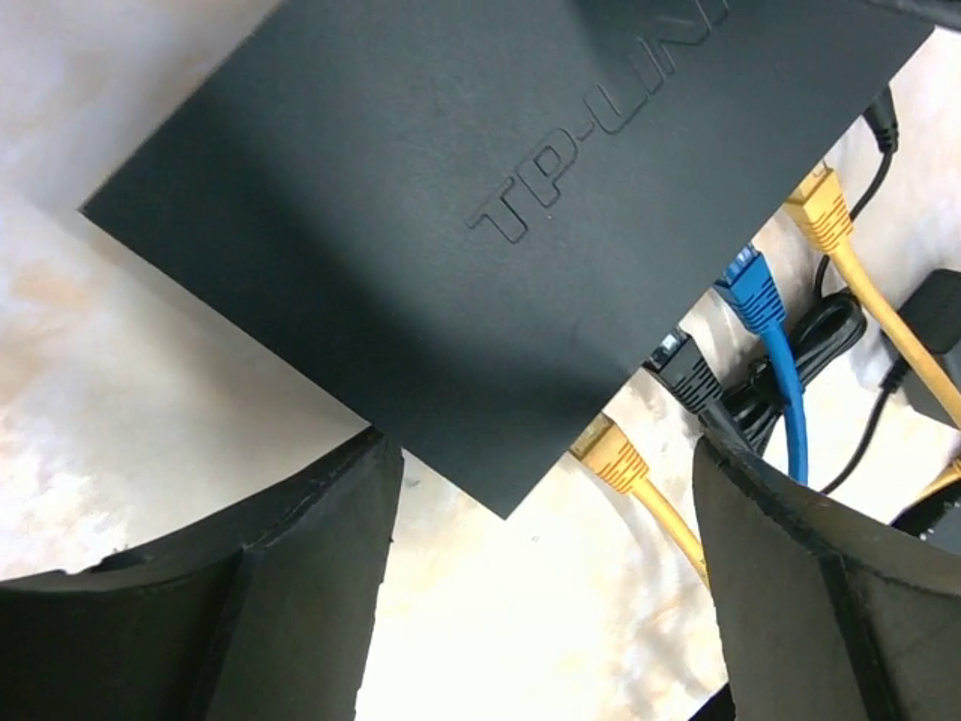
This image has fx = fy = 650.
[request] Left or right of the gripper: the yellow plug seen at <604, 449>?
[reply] Right
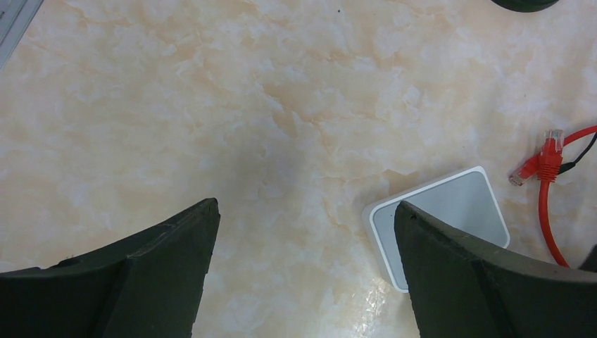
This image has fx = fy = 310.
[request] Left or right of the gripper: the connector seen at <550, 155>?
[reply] Right
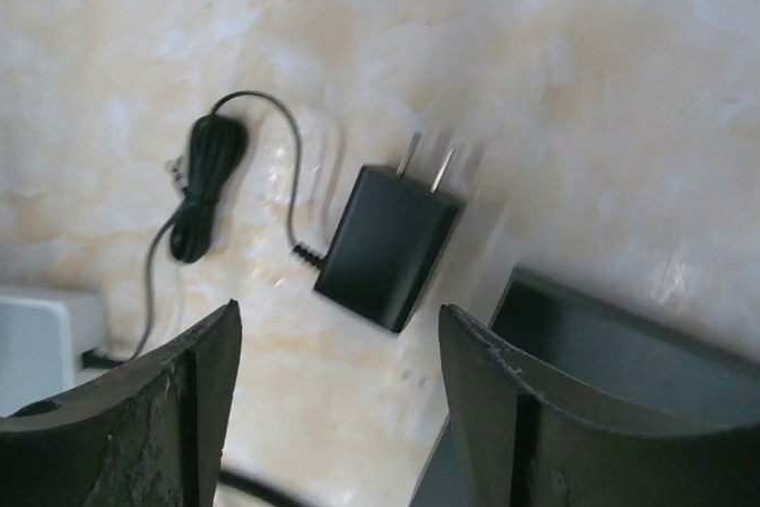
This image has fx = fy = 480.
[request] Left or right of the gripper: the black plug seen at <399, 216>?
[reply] Right
